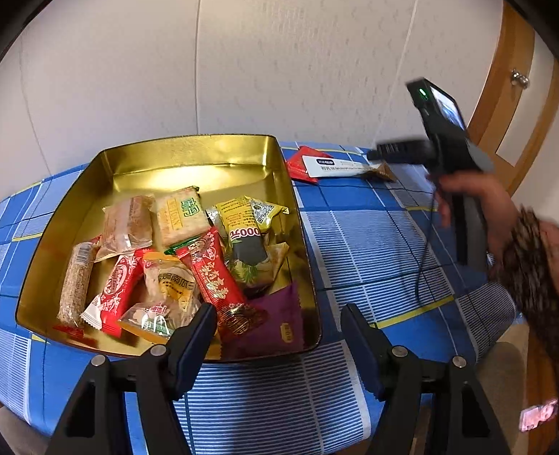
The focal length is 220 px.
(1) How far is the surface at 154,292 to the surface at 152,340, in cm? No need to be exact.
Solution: approx 4 cm
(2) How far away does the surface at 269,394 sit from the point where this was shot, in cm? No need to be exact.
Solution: Around 13 cm.
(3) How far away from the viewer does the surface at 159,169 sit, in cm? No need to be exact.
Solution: 30 cm or so.
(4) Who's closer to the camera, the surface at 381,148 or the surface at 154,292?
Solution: Going with the surface at 154,292.
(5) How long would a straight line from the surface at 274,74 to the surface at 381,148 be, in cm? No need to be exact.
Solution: I'd say 24 cm.
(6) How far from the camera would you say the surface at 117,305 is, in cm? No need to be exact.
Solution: 14 cm from the camera.
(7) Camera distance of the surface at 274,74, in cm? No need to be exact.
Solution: About 33 cm.
